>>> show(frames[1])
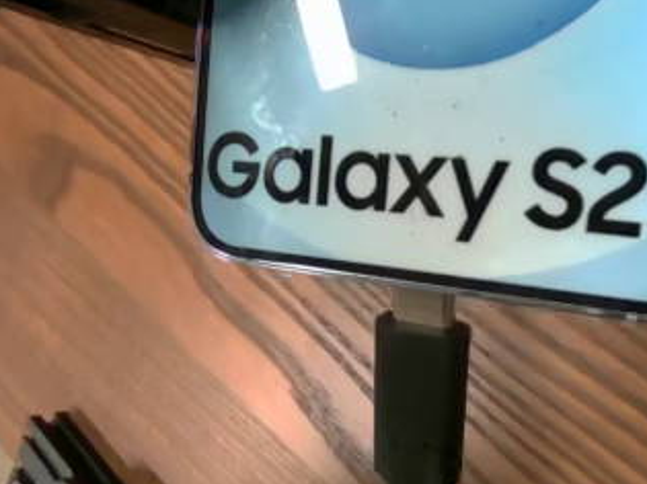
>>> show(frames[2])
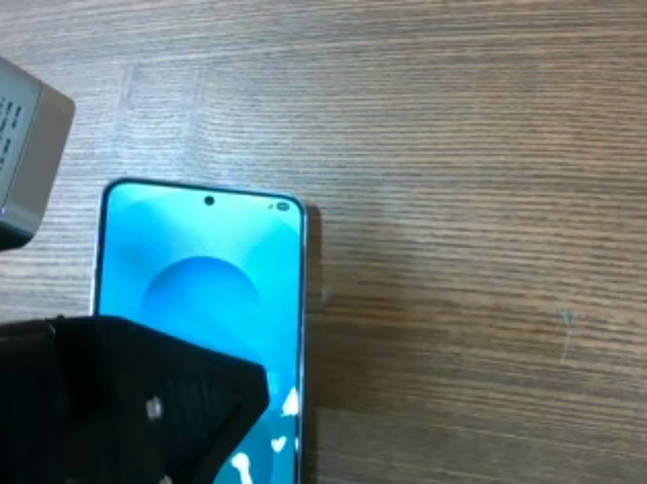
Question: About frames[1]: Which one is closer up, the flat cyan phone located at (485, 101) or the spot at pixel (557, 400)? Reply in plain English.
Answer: The flat cyan phone located at (485, 101) is closer.

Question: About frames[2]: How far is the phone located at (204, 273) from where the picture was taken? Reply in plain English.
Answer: Close to 22.8 centimetres.

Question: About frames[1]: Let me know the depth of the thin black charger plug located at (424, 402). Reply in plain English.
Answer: Looks like 8.5 centimetres.

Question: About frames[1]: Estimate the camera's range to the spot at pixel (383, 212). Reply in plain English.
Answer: The depth is 8.2 centimetres.

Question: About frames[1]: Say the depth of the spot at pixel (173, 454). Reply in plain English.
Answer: I'd say 31.3 centimetres.

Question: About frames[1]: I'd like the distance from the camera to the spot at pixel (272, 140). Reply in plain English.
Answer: The depth is 9.0 centimetres.

